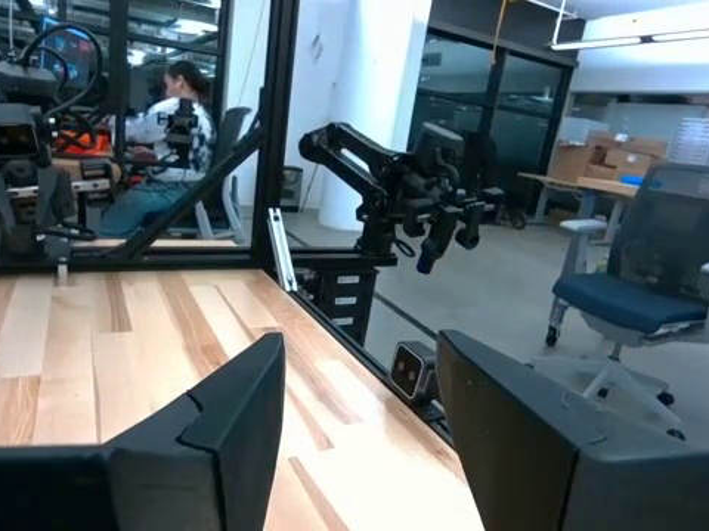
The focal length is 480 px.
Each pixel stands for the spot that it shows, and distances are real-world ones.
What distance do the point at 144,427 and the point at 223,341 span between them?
51.2 centimetres

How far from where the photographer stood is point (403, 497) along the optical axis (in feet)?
1.171

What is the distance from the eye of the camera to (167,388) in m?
0.438

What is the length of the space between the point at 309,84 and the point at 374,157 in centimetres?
428.3

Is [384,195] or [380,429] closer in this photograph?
[380,429]

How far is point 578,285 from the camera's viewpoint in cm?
213.8

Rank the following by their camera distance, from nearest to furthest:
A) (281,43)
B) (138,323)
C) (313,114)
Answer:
1. (138,323)
2. (281,43)
3. (313,114)

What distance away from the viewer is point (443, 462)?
40.6cm

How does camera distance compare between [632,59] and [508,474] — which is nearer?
[508,474]

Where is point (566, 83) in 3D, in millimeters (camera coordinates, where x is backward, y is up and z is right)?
(-6206, 2285, 2639)

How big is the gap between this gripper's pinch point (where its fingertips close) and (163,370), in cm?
41.7

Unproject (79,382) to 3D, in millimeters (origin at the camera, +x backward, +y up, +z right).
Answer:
(-424, -110, -257)

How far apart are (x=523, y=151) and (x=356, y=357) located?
6.324m

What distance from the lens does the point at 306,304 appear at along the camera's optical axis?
2.331ft

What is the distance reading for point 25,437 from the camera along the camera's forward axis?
0.343 metres

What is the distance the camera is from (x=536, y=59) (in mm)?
6051

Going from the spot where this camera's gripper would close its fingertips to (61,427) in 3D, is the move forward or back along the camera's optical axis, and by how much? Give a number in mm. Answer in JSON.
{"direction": "forward", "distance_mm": 251}

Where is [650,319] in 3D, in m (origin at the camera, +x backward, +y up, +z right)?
(-1.860, -0.202, 1.098)

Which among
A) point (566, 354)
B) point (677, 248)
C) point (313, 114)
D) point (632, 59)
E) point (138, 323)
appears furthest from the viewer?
point (632, 59)

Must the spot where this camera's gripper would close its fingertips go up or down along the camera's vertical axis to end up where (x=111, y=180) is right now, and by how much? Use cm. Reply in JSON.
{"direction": "up", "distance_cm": 12.3}

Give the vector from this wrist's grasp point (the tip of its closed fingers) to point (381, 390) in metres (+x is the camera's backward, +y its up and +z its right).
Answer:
(-0.395, -0.111, 0.026)

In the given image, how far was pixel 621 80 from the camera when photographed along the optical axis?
19.102 feet

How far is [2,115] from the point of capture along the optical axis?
0.468 m

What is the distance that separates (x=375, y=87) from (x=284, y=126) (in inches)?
174.95

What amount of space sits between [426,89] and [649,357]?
398.6 centimetres

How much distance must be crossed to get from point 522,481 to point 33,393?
17.80 inches

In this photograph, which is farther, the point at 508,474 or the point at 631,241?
the point at 631,241
